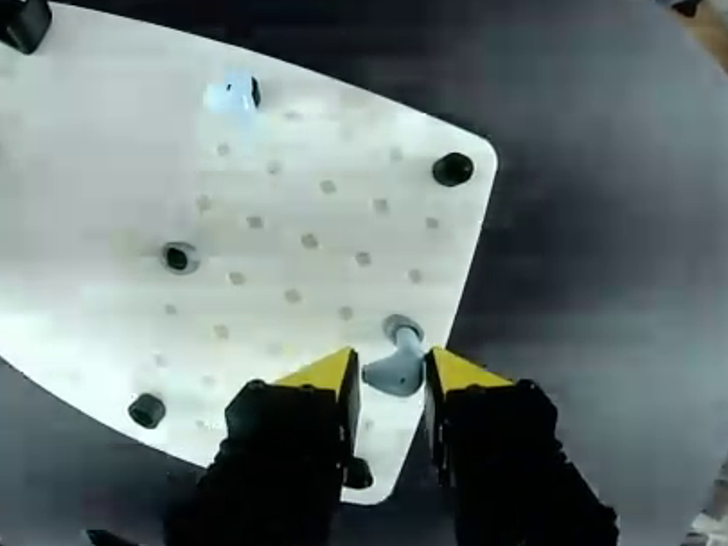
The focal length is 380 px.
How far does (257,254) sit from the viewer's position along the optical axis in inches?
5.08

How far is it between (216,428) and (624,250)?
8.09 inches

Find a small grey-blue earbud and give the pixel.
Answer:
(394, 365)

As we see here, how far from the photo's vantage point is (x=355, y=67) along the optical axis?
0.447 ft

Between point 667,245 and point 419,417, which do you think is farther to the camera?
point 667,245

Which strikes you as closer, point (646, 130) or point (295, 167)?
point (295, 167)

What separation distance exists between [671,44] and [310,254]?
0.29 meters

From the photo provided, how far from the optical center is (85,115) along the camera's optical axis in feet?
0.37

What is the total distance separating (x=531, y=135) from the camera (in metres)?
0.15

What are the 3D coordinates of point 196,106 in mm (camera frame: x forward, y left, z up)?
(121, 63, 58)

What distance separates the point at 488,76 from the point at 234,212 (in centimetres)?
12.1

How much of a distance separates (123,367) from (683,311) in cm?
29.8

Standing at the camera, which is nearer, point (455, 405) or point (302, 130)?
point (455, 405)

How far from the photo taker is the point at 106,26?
0.11m

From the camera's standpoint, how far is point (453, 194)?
0.457ft

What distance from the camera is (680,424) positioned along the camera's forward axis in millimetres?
189

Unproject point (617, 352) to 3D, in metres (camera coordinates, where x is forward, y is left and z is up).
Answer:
(0.168, -0.132, -0.048)

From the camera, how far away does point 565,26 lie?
15.3 centimetres
